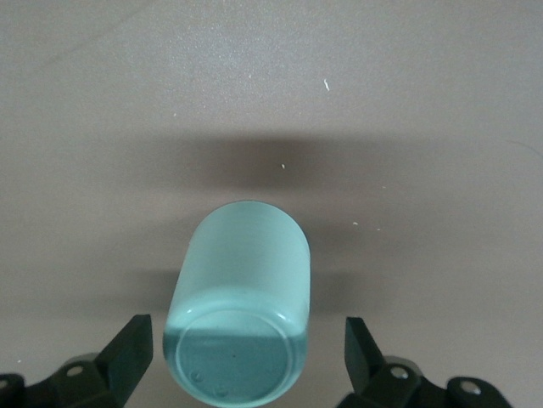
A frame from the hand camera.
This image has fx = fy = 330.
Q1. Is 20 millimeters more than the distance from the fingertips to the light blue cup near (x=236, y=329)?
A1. No.

